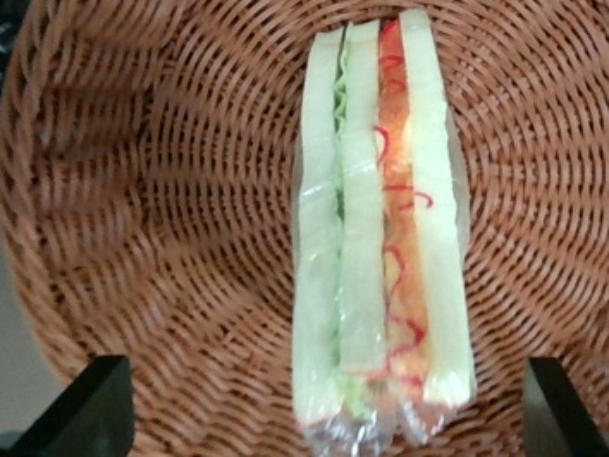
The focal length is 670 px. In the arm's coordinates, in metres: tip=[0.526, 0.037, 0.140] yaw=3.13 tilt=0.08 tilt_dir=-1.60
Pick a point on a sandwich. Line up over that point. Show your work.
Sandwich: pixel (382, 231)
Going straight down, the gripper lands at: (337, 343)
Error right in the picture ≈ 0.013 m
Error up in the picture ≈ 0.026 m
Picture right, in the arm's axes = (cos(yaw), sin(yaw)) = (cos(3.13), sin(3.13)) = (-1.000, 0.012)
Picture up, in the arm's axes = (-sin(yaw), cos(yaw)) = (-0.012, -1.000)
Move = error right * picture right + error up * picture up = 0.013 * (-1.000, 0.012) + 0.026 * (-0.012, -1.000) = (-0.013, -0.026) m
New position = tip + move = (0.526, 0.037) + (-0.013, -0.026) = (0.513, 0.011) m
Distance to move = sqrt((-0.013)^2 + (-0.026)^2) = 0.029 m
Lined up before moving (within 0.02 m)? 0.029 >= 0.02, so no
